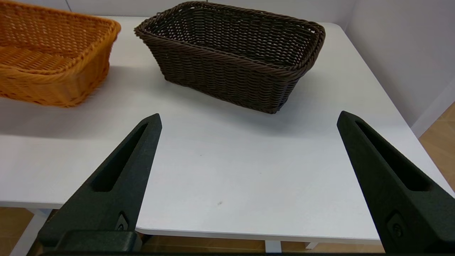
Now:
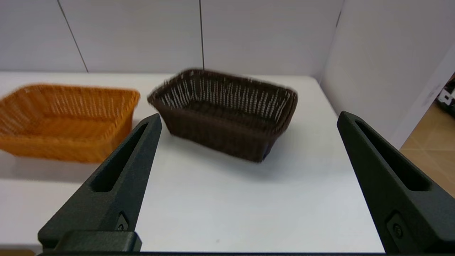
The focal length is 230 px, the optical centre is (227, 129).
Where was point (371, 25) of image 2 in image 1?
out of view
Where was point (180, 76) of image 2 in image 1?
[177, 7]
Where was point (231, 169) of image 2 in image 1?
[239, 120]
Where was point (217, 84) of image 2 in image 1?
[222, 22]
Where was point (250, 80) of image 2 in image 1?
[264, 15]
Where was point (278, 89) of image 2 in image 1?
[298, 25]
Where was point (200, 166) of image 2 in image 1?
[200, 116]
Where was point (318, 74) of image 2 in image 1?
[343, 21]
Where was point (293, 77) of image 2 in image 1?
hidden
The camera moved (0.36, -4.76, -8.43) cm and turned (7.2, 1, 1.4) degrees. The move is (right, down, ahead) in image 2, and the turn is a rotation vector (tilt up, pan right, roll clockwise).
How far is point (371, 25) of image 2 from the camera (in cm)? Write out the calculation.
Same point in image 1: out of view, so can't triangulate
Depth by eye ≈ 50.6 cm
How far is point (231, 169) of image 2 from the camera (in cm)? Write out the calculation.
Same point in image 1: (239, 120)
Lens distortion: small
Corrected for the turn = (239, 120) rotated by (-7.2, -1, -1.4) degrees = (235, 149)
Shift in y = 149 − 169 = -20 px
Pixels from centre = 149 − 129 = 20 px
Depth = (focal length × move down − pixels from centre × move ahead) ÷ shift = (230 × (-4.76) − 20 × (-8.43)) ÷ (-20) = (-1094.8 − (-168.6)) ÷ (-20) = -926.2 ÷ (-20) = 46.3 cm
